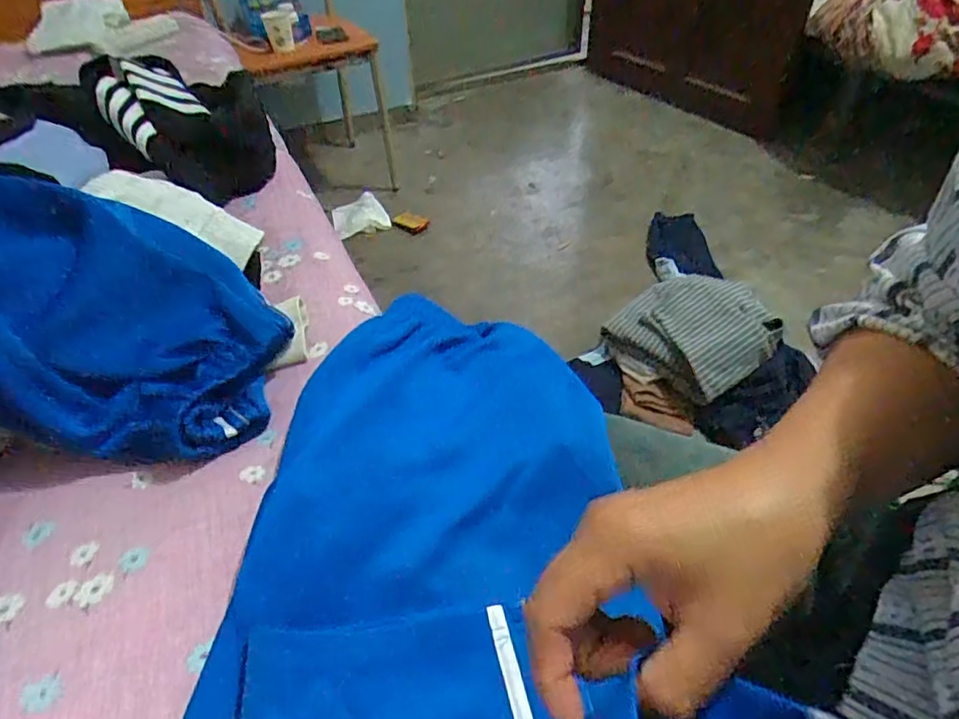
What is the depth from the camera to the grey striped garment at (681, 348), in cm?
123.2
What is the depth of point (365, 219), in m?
1.698
